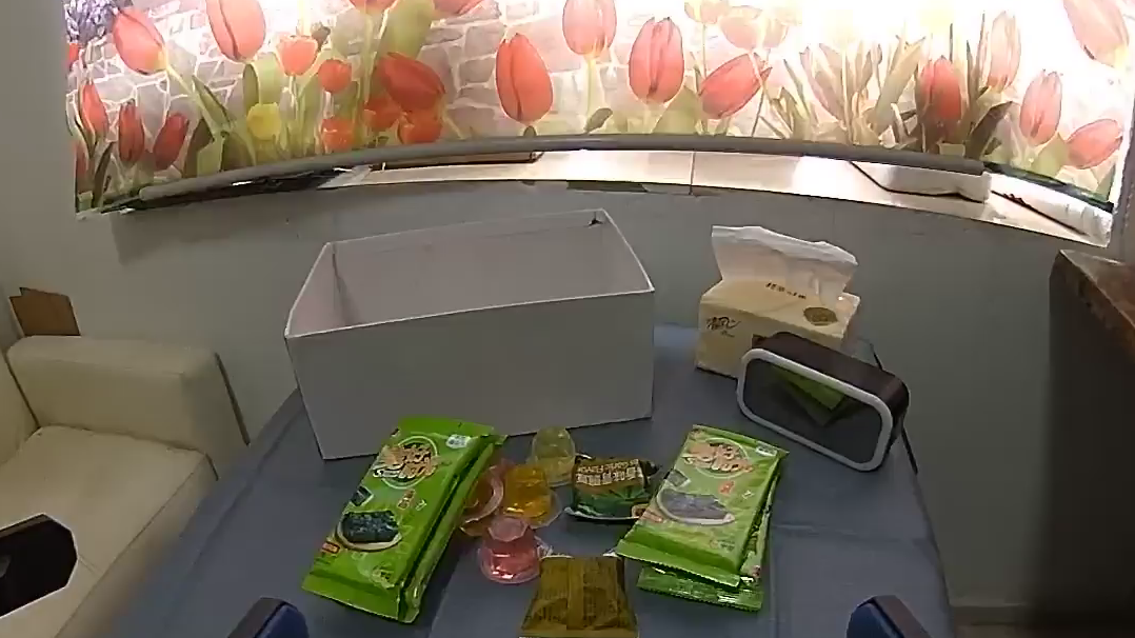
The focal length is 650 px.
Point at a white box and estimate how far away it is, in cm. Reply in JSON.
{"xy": [521, 323], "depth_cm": 48.3}
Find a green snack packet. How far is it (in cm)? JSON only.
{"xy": [393, 533], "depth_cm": 39.6}
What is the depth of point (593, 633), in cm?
38.0
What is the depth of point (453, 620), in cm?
39.2
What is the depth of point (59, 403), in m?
1.025
